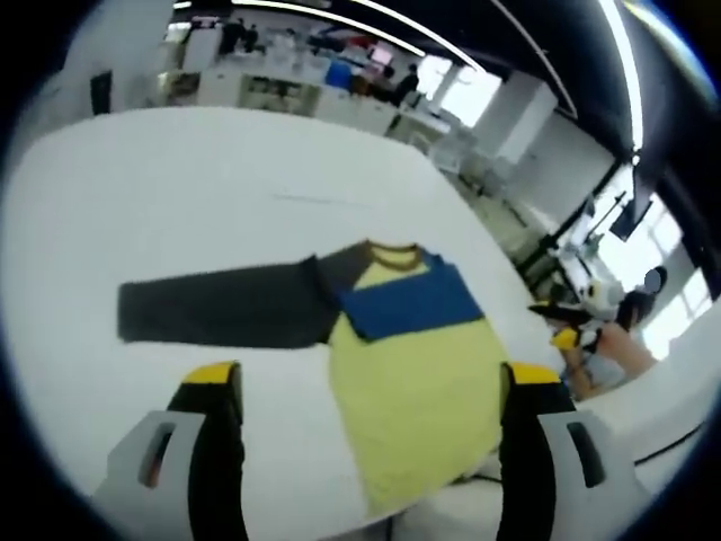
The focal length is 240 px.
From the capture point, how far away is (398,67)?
190.37 inches

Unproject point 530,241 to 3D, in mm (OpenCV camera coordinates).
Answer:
(1584, -221, 1978)

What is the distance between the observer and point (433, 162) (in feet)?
6.939

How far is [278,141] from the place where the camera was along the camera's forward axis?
0.620 metres

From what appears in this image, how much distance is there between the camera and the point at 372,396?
27.7 cm

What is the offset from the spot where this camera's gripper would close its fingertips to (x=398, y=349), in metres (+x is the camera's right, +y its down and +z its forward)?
(0.045, 0.078, 0.217)

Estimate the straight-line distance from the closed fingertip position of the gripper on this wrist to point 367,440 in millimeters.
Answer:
197

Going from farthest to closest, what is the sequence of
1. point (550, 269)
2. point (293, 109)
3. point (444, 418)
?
1. point (293, 109)
2. point (550, 269)
3. point (444, 418)

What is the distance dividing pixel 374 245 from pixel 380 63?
5236 mm

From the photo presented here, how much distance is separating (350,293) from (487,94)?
626.4cm

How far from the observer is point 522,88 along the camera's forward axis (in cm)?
262.1

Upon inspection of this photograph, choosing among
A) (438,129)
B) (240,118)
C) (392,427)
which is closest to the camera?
(392,427)

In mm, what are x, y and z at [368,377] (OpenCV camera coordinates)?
(-1, 150, 295)

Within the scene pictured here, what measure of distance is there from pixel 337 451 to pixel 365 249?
0.344 meters

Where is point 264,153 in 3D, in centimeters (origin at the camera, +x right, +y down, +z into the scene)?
(-28.0, -29.2, 54.3)

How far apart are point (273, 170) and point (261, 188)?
0.086 meters

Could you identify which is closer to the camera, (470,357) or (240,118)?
(470,357)

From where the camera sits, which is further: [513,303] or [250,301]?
[513,303]

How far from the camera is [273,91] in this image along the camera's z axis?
3.302 metres

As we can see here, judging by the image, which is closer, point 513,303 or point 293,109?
point 513,303

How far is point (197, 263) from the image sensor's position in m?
0.286

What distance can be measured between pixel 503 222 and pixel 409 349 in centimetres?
406.0

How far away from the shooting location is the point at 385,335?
34.7cm

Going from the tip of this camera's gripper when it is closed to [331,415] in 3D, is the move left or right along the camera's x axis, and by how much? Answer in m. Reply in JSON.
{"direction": "left", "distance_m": 0.043}

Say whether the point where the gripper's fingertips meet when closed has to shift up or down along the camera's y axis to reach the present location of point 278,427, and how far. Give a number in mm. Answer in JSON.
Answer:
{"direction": "down", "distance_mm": 130}

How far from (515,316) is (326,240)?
1.683ft

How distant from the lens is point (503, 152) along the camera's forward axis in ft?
10.973
